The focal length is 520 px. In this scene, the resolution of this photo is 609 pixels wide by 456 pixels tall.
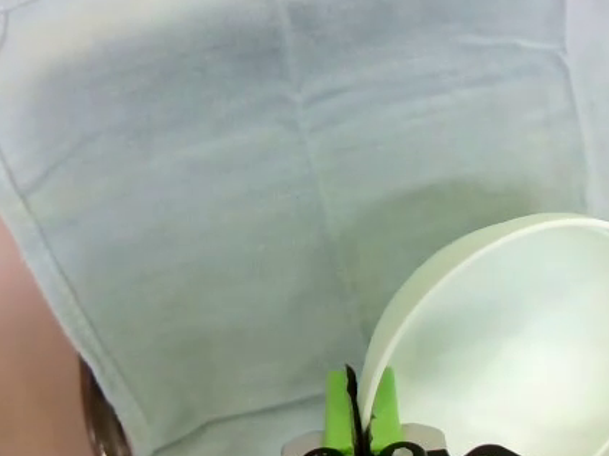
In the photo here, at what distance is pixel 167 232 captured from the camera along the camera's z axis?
0.530 ft

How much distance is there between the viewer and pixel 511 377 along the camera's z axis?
16.5 centimetres

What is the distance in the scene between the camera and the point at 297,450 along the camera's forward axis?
0.11 meters

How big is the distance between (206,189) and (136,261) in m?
0.03

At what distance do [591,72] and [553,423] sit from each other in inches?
5.60

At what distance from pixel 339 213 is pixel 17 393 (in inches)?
5.45

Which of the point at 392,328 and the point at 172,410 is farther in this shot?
the point at 172,410

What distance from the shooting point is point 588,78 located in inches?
7.48

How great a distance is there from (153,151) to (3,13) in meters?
0.07

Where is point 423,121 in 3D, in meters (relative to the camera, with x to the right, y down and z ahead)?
(0.042, -0.037, 0.177)

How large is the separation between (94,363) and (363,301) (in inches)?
3.86

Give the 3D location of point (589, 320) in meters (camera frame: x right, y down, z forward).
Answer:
(0.097, 0.032, 0.159)

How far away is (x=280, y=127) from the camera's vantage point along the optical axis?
0.534 ft

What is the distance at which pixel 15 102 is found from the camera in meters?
0.15

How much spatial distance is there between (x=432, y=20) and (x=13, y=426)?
0.22m

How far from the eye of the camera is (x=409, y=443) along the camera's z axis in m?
0.10

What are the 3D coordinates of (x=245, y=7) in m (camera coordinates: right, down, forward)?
(-0.018, -0.066, 0.148)

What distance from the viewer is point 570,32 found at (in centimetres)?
18.3

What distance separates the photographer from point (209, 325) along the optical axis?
173 millimetres
